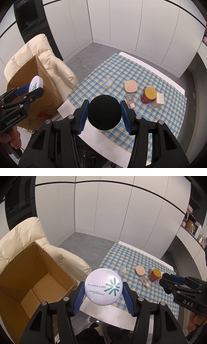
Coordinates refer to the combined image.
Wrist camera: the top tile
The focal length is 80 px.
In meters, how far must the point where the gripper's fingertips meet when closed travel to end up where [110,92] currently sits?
0.231

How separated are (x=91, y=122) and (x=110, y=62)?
409mm

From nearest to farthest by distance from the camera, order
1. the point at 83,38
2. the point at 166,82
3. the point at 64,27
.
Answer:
the point at 166,82 < the point at 64,27 < the point at 83,38

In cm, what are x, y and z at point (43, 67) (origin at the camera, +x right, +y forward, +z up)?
(-31.1, 31.5, 6.9)

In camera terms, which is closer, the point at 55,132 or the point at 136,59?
the point at 55,132

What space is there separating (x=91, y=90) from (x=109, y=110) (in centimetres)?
26.7

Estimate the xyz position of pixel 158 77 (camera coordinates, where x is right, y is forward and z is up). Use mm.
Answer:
(322, 386, 21)

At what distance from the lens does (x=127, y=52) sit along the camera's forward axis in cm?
125.6

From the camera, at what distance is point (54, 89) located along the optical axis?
12.75 inches

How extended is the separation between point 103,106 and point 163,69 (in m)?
1.349

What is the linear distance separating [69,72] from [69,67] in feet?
2.881

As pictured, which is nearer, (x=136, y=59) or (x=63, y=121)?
(x=63, y=121)

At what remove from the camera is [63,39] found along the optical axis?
0.947m

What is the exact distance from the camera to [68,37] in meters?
1.012

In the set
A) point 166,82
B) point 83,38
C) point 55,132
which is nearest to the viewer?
point 55,132

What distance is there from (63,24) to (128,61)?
1039 mm

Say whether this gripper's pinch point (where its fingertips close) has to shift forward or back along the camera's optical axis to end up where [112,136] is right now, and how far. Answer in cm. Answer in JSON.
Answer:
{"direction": "forward", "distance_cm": 11.9}

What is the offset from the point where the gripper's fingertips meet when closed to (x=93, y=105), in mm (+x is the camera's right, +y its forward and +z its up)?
(-16, -16, 1)

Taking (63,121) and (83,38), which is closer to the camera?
(63,121)

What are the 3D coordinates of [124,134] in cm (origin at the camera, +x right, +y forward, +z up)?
(8.0, 24.7, -20.5)

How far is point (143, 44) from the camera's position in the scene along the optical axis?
97.8cm

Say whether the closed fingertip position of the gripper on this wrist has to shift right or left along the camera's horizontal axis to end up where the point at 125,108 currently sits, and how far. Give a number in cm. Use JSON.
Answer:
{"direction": "right", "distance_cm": 2.7}

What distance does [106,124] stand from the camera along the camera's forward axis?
4.15 inches

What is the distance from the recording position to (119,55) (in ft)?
1.669

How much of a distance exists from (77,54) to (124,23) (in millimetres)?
938

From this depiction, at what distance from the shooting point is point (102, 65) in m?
0.461

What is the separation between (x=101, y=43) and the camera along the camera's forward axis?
1.448m
